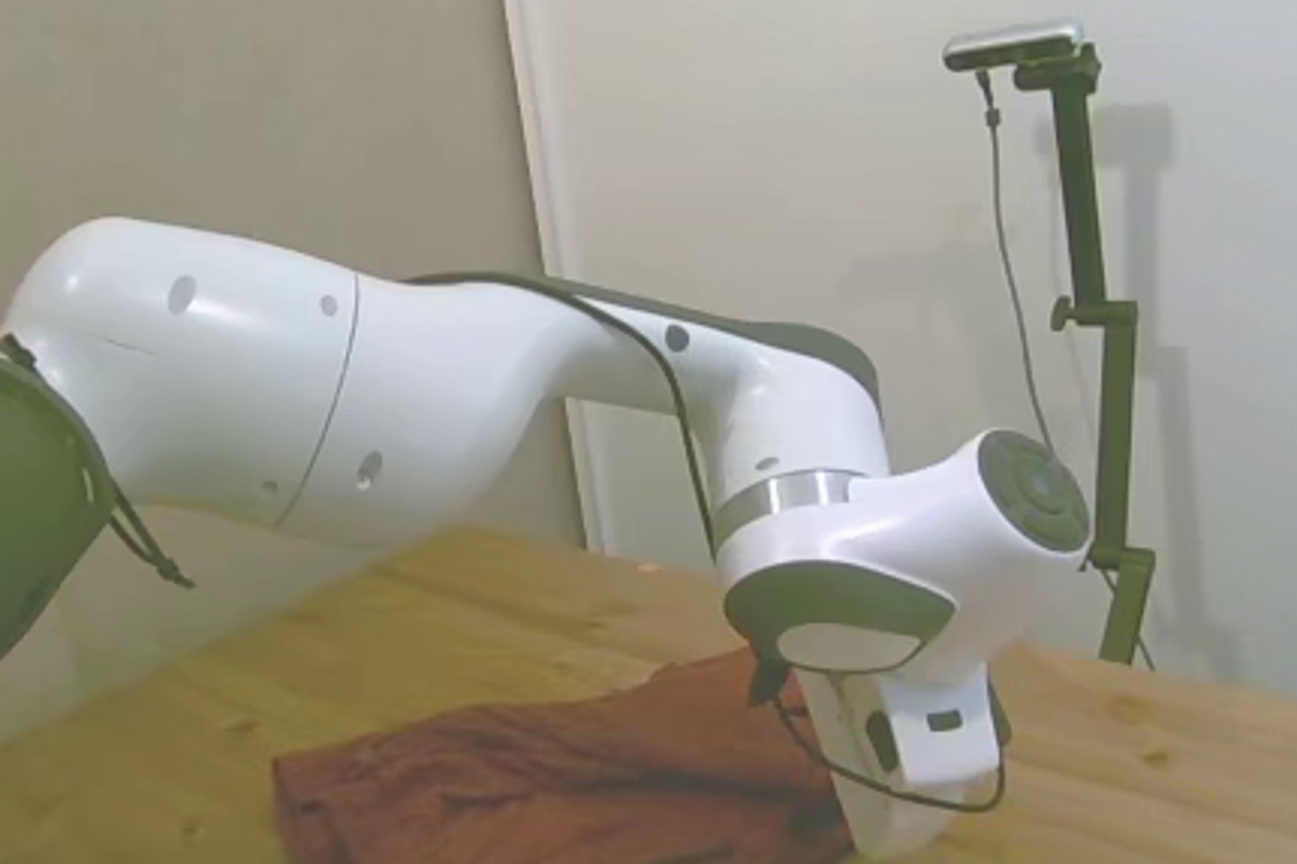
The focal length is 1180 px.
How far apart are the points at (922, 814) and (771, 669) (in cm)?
17.4
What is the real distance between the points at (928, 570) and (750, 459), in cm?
9.9
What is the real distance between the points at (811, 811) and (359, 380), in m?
0.47
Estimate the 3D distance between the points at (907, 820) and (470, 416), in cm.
36.4
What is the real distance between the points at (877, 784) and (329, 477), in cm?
39.7
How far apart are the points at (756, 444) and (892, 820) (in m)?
0.23
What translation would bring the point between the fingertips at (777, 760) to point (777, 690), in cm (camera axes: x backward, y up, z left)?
-0.6, 4.6, -0.1
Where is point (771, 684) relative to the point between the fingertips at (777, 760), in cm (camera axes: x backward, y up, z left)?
0.7, 5.4, 0.5
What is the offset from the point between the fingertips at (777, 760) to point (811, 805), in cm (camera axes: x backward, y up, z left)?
6.4, -0.9, -1.3
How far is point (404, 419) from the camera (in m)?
0.42
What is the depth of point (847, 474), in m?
0.57
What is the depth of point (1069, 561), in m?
0.55
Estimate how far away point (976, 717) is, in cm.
64.1
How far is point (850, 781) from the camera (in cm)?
69.3
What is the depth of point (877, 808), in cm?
66.6
